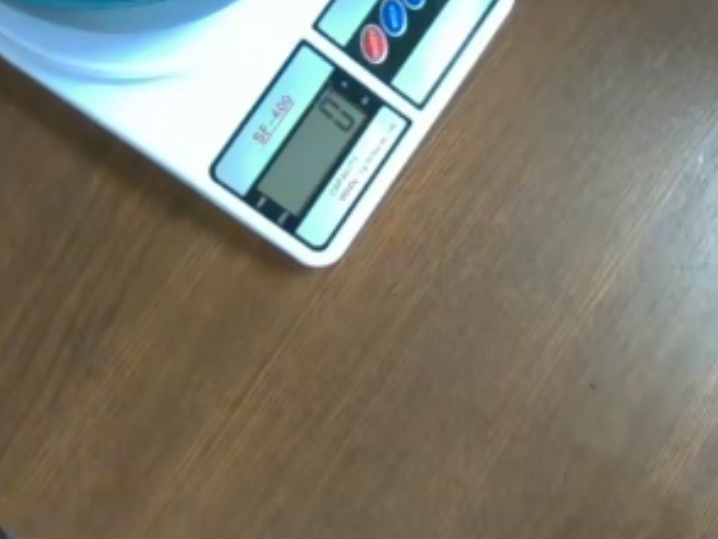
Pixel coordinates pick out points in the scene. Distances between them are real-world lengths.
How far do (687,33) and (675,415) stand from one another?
6.96 inches

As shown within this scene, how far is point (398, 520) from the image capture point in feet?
1.092

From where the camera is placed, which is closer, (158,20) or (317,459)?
(158,20)

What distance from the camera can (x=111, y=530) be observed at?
324 millimetres

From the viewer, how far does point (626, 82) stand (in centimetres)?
36.1

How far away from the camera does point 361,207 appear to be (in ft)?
1.083

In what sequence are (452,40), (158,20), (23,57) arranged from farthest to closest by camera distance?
(452,40)
(23,57)
(158,20)

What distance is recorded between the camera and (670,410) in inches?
13.67

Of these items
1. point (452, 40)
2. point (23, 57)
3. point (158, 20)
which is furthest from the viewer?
point (452, 40)

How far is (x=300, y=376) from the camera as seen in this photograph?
0.336 m

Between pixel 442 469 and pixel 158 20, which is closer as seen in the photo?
pixel 158 20

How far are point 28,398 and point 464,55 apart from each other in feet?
0.751

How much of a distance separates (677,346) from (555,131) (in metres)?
0.112

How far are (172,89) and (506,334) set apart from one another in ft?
0.560

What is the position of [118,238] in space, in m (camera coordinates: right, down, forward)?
(-0.099, -0.012, 0.336)

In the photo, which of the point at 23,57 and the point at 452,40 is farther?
the point at 452,40

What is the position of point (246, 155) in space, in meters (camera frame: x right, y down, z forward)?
(-0.044, -0.045, 0.323)

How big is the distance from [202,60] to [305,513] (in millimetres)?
187

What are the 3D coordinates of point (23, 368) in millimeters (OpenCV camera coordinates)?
(-135, 41, 328)

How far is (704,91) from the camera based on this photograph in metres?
0.364

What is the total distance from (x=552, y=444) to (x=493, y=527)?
0.044 m

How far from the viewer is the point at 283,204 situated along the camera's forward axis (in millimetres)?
324

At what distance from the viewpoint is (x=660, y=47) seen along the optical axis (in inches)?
14.33
